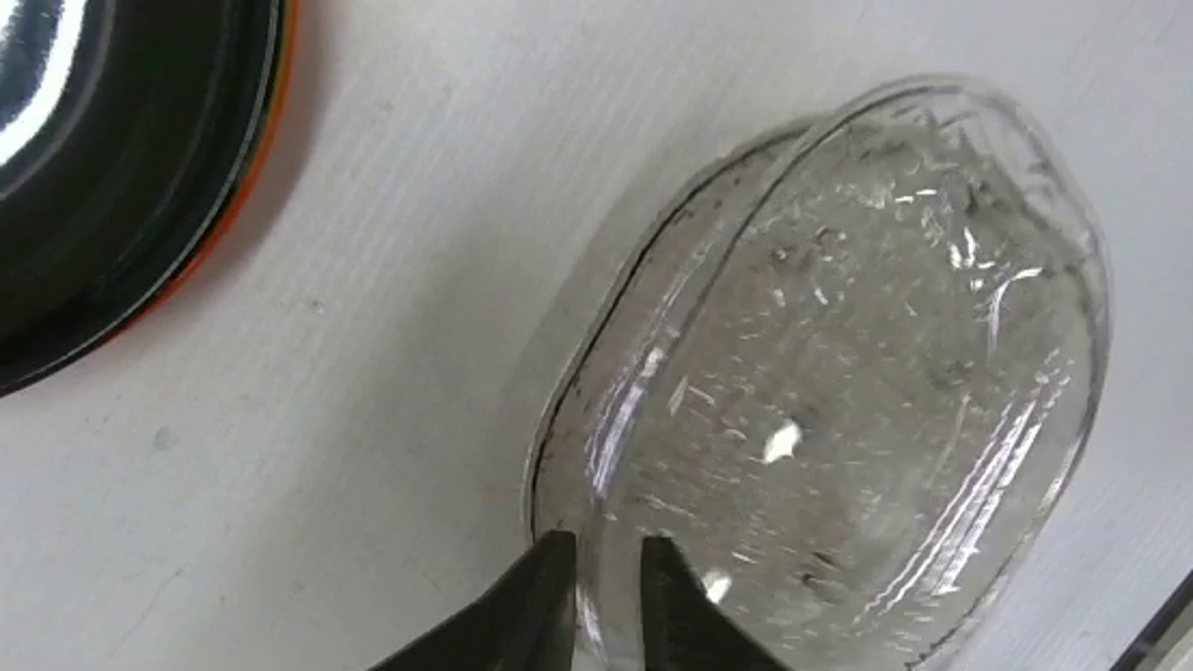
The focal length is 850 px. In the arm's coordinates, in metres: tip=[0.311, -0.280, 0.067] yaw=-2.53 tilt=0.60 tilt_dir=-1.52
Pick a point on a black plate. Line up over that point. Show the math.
Black plate: pixel (124, 52)
Going straight down, the gripper lands at: (542, 457)
Gap right in the image ≈ -0.065 m
Gap up in the image ≈ 0.081 m
Image right, in the arm's axes = (cos(yaw), sin(yaw)) = (cos(-2.53), sin(-2.53)) = (-0.819, -0.574)
Image up, in the arm's axes = (-sin(yaw), cos(yaw)) = (0.574, -0.819)
Move = gap right × image right + gap up × image up = -0.065 × (-0.819, -0.574) + 0.081 × (0.574, -0.819) = (0.100, -0.029) m
Goal = tip + move = (0.311, -0.280) + (0.100, -0.029) = (0.411, -0.309) m
Length of the move = √(0.100² + (-0.029)²) = 0.104 m
Lined up before moving (within 0.02 m)? 0.104 ≥ 0.02, so no
